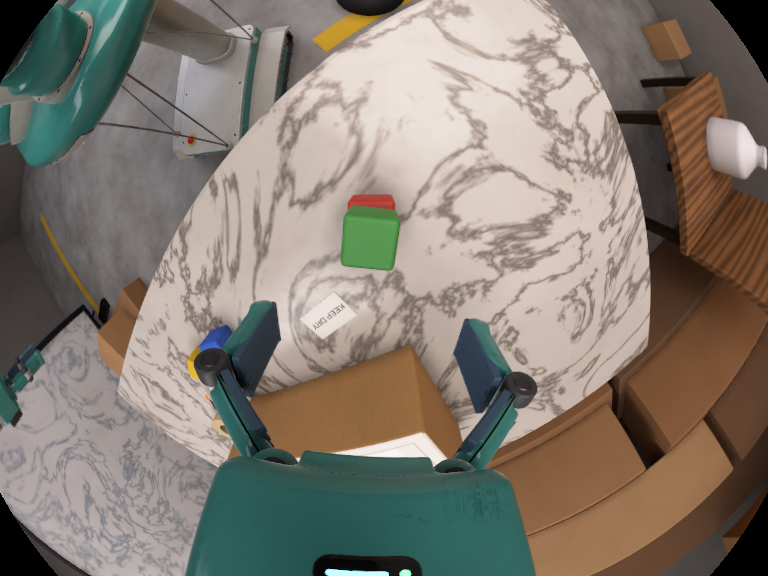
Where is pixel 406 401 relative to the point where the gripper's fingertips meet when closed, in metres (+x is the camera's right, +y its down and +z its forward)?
(0.042, 0.151, 0.237)

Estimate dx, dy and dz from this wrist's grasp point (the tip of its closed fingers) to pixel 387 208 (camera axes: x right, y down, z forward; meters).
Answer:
(0.012, -0.119, 0.178)

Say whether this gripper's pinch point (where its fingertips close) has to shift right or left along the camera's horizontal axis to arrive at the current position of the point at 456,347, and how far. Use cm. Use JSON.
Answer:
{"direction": "right", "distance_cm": 4.7}

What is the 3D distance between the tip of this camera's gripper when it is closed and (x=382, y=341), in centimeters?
36.0

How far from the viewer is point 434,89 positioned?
11.33 inches

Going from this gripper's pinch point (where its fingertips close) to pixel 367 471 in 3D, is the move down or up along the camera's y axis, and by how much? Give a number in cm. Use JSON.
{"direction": "down", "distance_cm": 2.0}

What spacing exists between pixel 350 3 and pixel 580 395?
5.485ft

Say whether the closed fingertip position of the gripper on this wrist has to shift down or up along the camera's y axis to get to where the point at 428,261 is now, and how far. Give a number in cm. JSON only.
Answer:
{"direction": "up", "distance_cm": 6.4}

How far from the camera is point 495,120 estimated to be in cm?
30.6

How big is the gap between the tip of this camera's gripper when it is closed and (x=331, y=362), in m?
0.410

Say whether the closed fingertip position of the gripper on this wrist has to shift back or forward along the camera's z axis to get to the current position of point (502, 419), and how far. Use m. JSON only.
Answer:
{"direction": "back", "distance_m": 0.059}

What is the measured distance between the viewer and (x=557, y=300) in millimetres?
454

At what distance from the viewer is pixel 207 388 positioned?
0.261ft

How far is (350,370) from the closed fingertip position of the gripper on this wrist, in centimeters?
39.2

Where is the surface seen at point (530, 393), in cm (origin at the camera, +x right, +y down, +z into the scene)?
(5.7, 4.1, 8.5)

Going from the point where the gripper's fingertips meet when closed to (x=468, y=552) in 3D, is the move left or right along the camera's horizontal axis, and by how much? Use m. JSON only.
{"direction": "right", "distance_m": 0.023}

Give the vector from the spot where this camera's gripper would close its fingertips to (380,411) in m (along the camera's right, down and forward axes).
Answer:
(0.002, 0.170, 0.243)

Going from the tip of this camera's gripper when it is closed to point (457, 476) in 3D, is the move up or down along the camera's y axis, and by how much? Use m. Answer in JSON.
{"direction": "down", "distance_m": 0.021}

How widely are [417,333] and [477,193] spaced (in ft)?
0.877

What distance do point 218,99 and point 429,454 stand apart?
119.9cm
